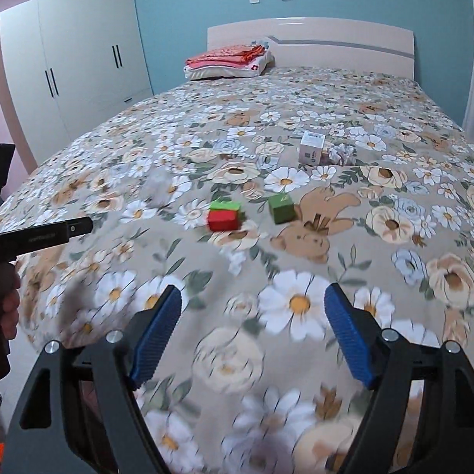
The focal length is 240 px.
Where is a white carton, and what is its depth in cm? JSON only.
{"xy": [312, 147], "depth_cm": 40.5}
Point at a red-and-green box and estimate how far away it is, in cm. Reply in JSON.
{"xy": [224, 215], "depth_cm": 31.5}
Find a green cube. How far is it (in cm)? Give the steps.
Location: (281, 208)
Edge pixels: (270, 211), (294, 205)
Size in pixels = √((294 - 270)² + (211 - 205)²) = 25 px
Real size ≈ 3.4 cm
Depth = focal length · real size / size in pixels = 240 · 3.4 / 25 = 32.6 cm
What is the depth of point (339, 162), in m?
0.41
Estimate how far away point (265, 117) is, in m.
0.64
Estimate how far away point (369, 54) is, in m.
1.26
